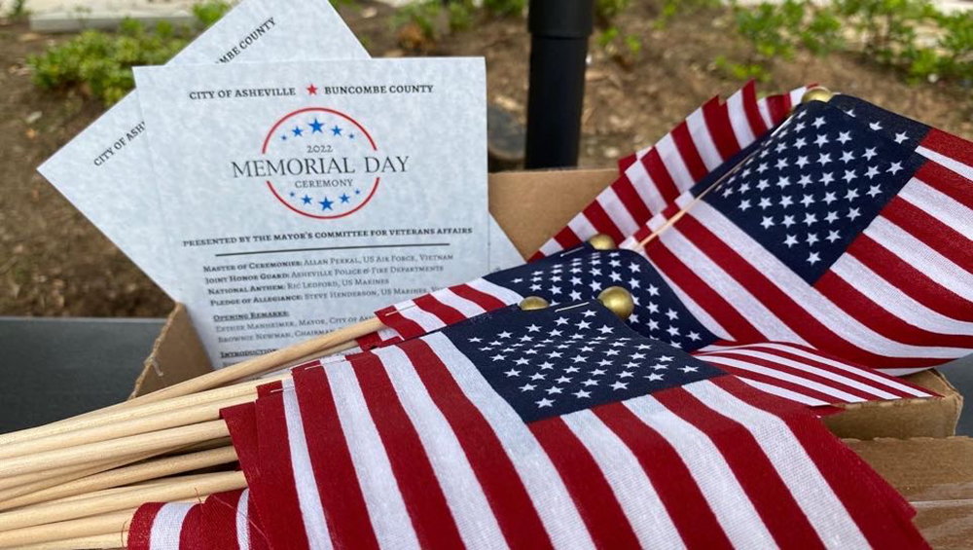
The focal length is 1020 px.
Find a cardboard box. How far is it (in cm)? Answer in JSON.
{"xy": [530, 234], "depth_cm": 44.7}
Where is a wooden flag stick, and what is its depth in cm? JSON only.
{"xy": [262, 362], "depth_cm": 37.4}
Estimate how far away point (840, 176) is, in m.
0.383
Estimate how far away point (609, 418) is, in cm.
29.8
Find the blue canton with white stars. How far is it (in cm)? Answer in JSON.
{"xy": [569, 358], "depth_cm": 32.5}
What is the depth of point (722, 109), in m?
0.433
